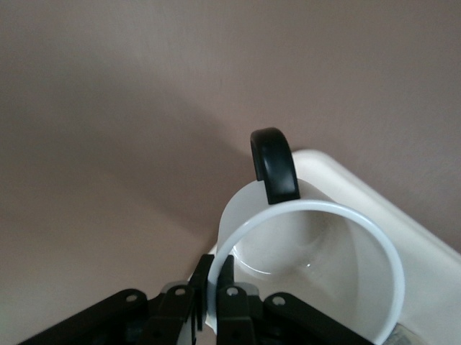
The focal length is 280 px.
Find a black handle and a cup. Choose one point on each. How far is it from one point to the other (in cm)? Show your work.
Black handle: at (272, 158), depth ≈ 13.4 cm
Cup: at (303, 244), depth ≈ 21.5 cm
Gap in the image plane ≈ 7.1 cm
Depth gap = 21.5 − 13.4 = 8.1 cm
Straight-line distance = √(gap in the image plane² + depth gap²) = √(7.1² + 8.1²) = 10.8 cm
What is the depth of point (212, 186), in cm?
29.5
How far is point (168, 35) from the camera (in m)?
0.275
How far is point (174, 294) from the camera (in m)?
0.118
